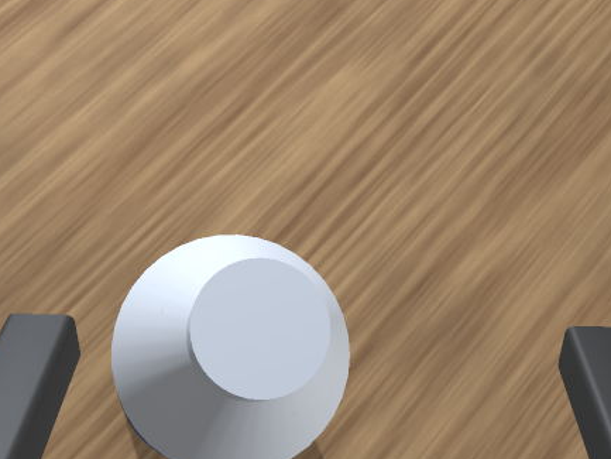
How much distance lies between the bottle at (234, 350) and the spot at (525, 89), point to point?
(A) 26.9 centimeters (B) 13.2 centimeters
Answer: A
what's the real distance the spot at (381, 74) to the spot at (582, 458)
(A) 19.0 centimeters (B) 11.7 centimeters
Answer: A
Can you estimate how far the spot at (229, 65) is from the spot at (17, 281)?
(A) 12.9 centimeters (B) 24.2 centimeters
Answer: A
I'd like to know which is nearer the camera: the bottle at (234, 350) or the spot at (26, 154).
(A) the spot at (26, 154) (B) the bottle at (234, 350)
Answer: B
Between the spot at (525, 89) and the spot at (17, 281), what's closest to the camera?
(A) the spot at (17, 281) (B) the spot at (525, 89)
Answer: A
Quick check: how far is the spot at (264, 250) from the spot at (26, 154)?
(A) 16.3 centimeters (B) 38.2 centimeters (C) 58.4 centimeters (D) 24.9 centimeters
Answer: A
